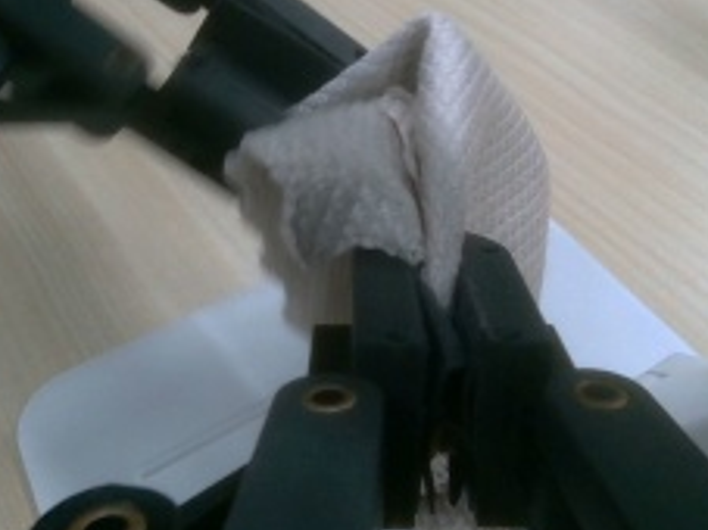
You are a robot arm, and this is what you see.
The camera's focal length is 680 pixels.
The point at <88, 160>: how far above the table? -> 0.0cm
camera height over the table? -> 18.5cm
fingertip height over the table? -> 9.2cm
